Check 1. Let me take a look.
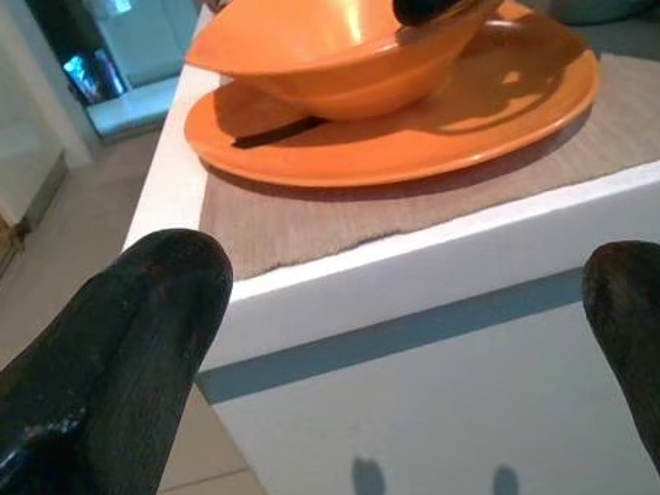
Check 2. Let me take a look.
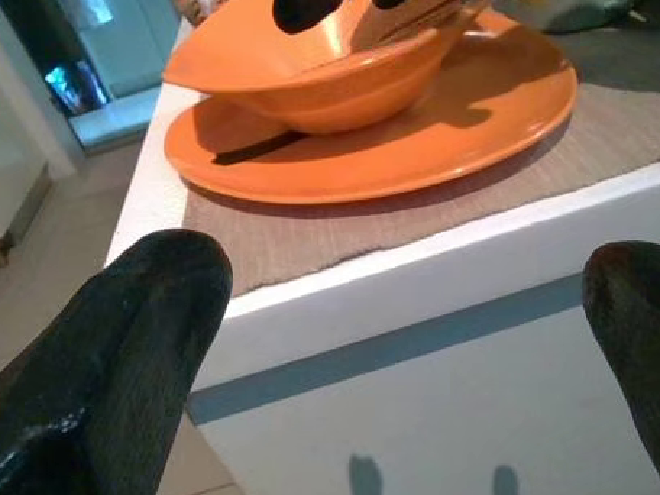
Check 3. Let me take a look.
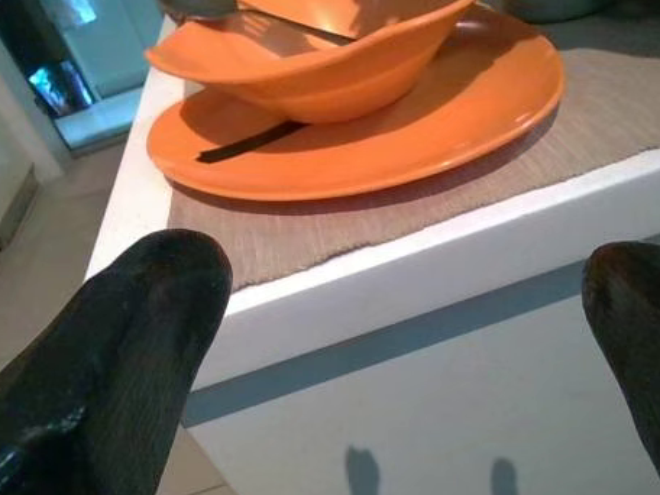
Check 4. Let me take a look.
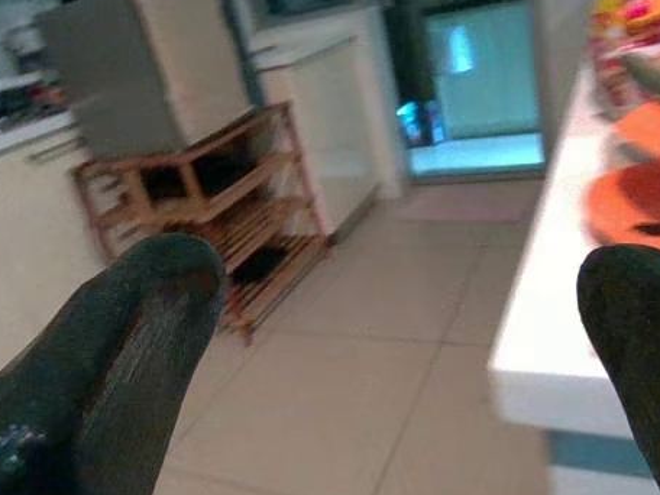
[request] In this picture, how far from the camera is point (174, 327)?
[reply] 8.4 centimetres
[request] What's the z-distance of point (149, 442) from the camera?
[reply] 8.0 centimetres
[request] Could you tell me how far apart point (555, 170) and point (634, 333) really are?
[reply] 40.0 centimetres
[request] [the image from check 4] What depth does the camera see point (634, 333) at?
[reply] 8.6 centimetres
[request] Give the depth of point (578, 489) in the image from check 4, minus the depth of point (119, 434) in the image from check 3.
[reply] 23.9 centimetres
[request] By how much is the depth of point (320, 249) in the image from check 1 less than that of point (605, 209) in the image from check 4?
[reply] 10.1 centimetres
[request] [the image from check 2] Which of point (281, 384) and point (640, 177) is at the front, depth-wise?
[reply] Point (640, 177)
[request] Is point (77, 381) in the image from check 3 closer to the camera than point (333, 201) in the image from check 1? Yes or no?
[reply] Yes
